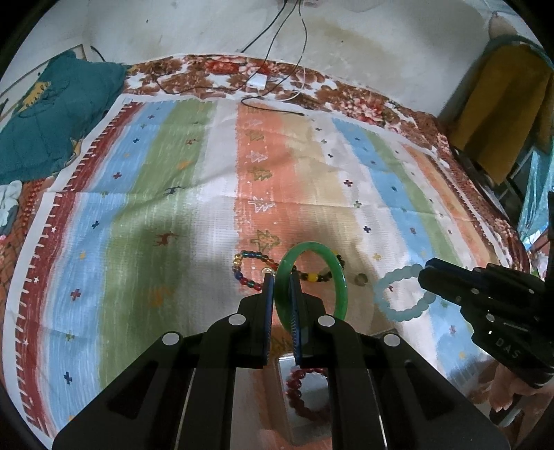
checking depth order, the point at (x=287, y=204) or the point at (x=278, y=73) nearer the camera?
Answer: The point at (x=287, y=204)
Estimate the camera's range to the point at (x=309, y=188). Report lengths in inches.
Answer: 15.4 inches
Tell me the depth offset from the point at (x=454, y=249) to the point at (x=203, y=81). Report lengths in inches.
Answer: 6.4 inches
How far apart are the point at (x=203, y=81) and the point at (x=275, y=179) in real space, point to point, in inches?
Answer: 21.4 inches
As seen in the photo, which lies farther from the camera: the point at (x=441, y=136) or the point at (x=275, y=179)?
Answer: The point at (x=441, y=136)
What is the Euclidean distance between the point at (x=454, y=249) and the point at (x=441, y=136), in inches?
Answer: 34.1 inches
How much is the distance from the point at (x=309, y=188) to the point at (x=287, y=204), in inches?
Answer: 2.6 inches
